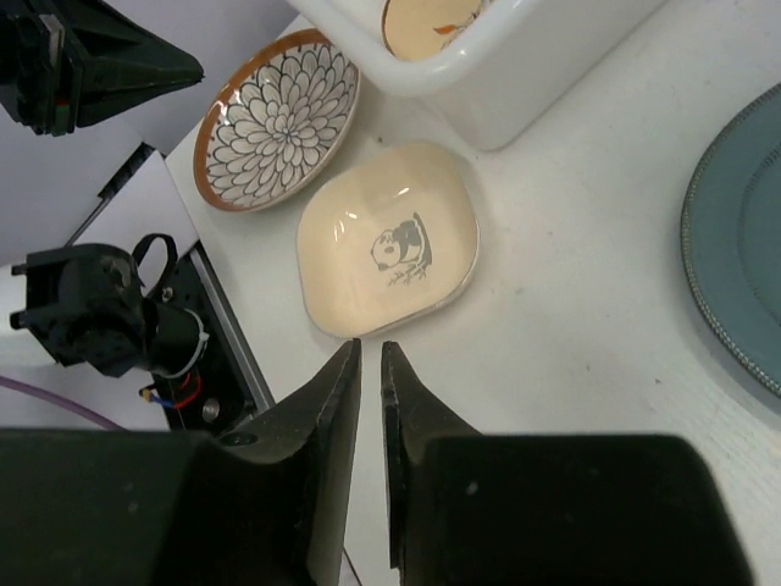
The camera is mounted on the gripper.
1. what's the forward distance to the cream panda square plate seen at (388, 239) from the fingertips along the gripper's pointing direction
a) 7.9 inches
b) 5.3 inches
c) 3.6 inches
a
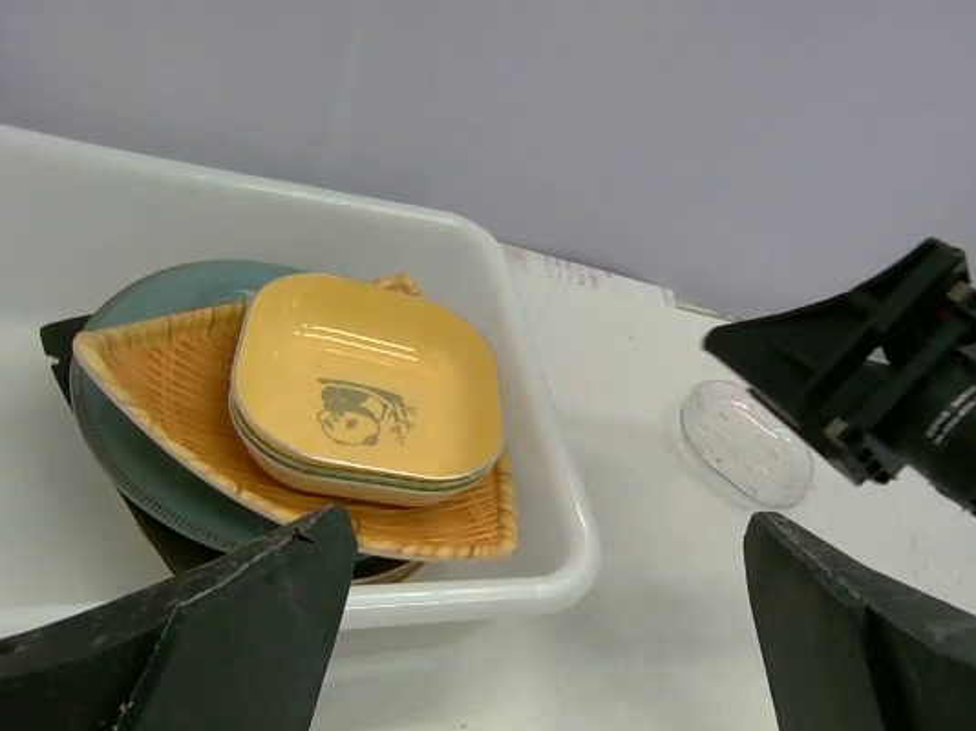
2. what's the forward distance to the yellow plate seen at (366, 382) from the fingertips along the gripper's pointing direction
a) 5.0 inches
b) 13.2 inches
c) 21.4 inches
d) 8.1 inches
d
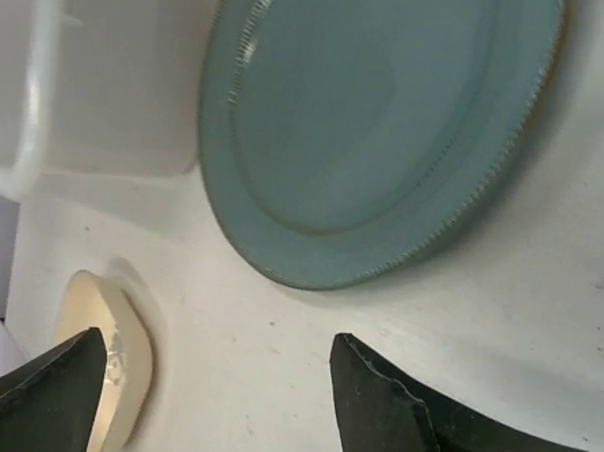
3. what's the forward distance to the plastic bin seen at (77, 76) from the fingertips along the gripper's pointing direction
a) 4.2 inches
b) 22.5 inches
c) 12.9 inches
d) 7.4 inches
d
